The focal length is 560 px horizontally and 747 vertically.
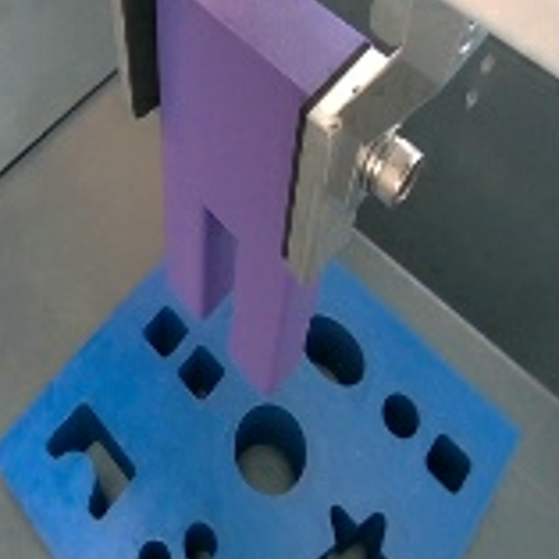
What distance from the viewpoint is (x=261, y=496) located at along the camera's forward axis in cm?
32.2

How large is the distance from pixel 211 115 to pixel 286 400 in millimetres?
227

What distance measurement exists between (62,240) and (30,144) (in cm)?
8.8

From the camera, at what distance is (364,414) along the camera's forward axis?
0.351 m

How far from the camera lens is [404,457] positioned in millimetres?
342

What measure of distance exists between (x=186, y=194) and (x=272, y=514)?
19.4 centimetres

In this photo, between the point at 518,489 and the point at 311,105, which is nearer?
the point at 311,105

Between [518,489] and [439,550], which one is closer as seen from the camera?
[439,550]

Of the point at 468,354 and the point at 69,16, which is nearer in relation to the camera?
the point at 468,354

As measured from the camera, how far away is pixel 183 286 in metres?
0.198

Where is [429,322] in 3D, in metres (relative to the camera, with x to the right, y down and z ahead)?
(0.112, 0.024, 0.444)

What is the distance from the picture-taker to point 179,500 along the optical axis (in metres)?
0.315

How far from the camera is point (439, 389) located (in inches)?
14.31

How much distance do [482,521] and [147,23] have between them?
0.338 meters

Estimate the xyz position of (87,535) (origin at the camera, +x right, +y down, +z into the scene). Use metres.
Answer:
(-0.107, 0.108, 0.300)

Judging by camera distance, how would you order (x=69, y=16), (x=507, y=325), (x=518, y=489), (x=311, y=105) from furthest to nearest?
(x=69, y=16) → (x=507, y=325) → (x=518, y=489) → (x=311, y=105)

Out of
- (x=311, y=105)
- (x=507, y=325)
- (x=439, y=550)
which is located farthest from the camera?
(x=507, y=325)

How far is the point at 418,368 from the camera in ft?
1.209

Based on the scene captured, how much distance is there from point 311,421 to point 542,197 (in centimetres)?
18.6

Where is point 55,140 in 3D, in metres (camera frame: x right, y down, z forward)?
(-0.204, -0.095, 0.482)

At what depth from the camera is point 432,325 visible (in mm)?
442

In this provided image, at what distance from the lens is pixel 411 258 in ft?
1.496

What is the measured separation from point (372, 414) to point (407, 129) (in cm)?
16.3
